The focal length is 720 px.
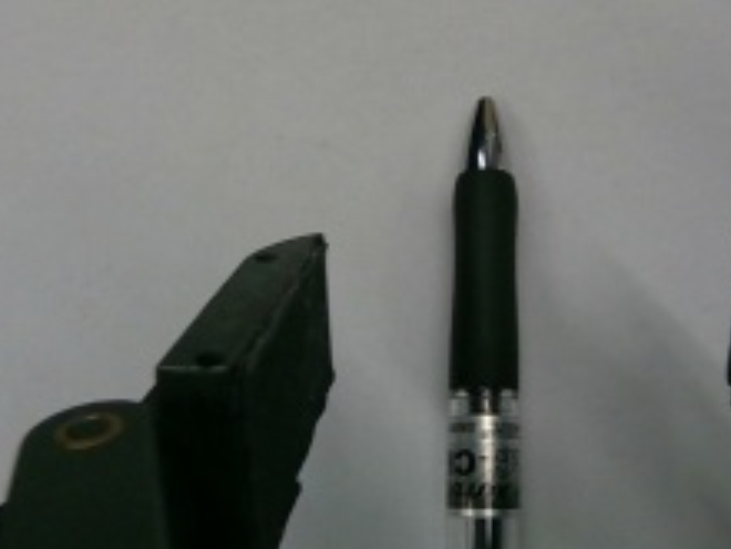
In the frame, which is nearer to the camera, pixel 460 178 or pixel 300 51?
pixel 460 178

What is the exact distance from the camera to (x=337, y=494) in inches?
4.89

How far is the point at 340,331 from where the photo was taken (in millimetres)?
132

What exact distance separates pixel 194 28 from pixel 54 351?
7.0 centimetres

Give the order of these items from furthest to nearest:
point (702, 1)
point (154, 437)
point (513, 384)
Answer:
point (702, 1)
point (513, 384)
point (154, 437)

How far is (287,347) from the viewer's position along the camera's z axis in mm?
81

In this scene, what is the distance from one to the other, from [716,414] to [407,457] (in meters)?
0.053

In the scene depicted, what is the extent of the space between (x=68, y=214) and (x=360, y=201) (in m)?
0.057

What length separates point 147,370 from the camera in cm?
13.6

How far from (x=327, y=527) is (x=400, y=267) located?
0.150 feet

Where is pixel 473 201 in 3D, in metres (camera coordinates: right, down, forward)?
(0.019, -0.013, 0.124)

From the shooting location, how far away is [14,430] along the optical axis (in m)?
0.137

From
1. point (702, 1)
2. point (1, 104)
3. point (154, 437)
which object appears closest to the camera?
point (154, 437)

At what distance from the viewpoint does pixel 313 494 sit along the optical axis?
0.125 meters

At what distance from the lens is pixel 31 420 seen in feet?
0.451

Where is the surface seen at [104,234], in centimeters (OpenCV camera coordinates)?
(-4.9, -0.8, 14.5)

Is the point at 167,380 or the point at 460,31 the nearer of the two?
the point at 167,380

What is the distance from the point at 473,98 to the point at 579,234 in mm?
35

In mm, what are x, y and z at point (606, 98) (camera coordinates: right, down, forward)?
(47, -34, 135)

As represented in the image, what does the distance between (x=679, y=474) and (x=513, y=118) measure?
7.1 centimetres

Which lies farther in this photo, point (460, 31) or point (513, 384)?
point (460, 31)

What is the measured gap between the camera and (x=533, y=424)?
0.121m

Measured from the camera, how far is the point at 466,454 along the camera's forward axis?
11.3 cm
